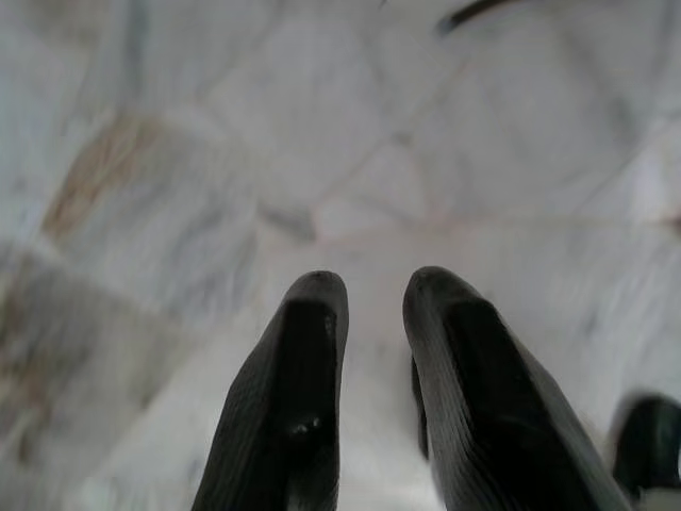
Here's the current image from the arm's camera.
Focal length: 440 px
[INFO] closest to lens, the point at (111, 371) or the point at (658, 418): the point at (658, 418)
[INFO] depth reading for the point at (301, 200): 31.3 inches
[INFO] the point at (148, 111) rearward offset from the point at (659, 417): 8.1 inches
